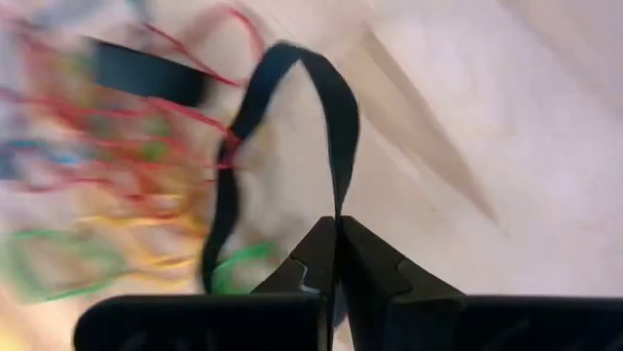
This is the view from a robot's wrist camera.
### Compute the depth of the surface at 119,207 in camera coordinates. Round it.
7 in

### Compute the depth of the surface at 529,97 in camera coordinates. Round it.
6 in

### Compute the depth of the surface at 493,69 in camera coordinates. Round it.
6 in

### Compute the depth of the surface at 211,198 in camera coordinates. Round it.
7 in

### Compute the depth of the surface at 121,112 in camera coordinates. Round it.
7 in

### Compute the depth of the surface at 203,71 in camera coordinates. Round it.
7 in

